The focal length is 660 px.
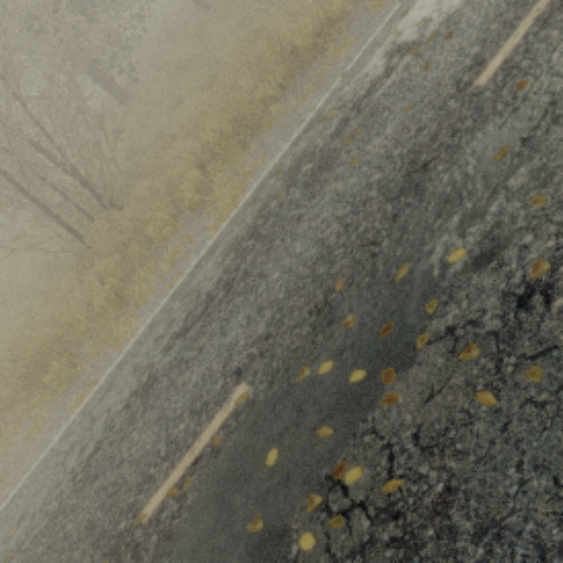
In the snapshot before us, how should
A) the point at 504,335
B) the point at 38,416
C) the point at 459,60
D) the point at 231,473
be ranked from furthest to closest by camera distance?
the point at 38,416, the point at 459,60, the point at 231,473, the point at 504,335

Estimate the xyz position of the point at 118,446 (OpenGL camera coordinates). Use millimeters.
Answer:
(-1735, -1814, -7055)

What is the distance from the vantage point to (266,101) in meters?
11.9

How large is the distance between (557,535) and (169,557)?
3197 mm

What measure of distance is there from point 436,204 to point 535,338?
6.41 ft

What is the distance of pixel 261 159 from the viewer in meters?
10.2

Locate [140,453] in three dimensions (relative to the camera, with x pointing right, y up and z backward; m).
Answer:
(-1.39, -1.75, -6.55)

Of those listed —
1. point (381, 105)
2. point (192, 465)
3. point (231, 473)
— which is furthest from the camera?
point (381, 105)

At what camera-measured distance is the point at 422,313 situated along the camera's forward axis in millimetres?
4748

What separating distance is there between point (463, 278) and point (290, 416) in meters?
1.69

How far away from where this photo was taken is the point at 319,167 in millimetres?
7986

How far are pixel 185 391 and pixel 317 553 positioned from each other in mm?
3061

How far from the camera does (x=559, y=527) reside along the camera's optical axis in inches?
117

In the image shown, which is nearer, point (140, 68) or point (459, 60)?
point (459, 60)

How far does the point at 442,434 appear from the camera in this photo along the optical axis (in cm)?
386

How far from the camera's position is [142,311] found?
33.3 ft

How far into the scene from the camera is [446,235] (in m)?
5.16

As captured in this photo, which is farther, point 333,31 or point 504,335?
point 333,31

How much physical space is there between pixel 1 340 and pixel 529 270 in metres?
12.0

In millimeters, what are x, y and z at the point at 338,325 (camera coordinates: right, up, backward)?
(481, -395, -5434)

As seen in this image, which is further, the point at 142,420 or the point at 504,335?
the point at 142,420

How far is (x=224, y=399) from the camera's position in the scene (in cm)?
599

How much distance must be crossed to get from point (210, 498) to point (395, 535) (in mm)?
1981
